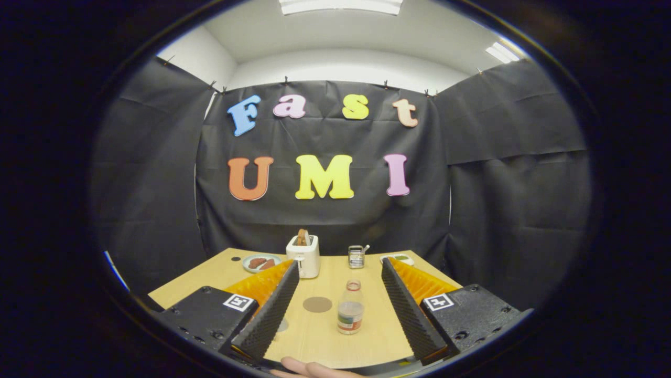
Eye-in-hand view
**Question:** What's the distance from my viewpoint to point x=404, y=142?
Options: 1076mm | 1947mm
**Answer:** 1076mm

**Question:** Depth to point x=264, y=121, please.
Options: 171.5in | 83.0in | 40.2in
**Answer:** 40.2in

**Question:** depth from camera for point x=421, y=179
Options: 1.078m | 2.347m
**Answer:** 1.078m

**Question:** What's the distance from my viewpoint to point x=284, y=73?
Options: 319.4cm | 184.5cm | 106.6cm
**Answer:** 106.6cm

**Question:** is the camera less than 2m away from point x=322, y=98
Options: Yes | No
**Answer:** Yes

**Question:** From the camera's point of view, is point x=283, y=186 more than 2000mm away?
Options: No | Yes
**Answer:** No

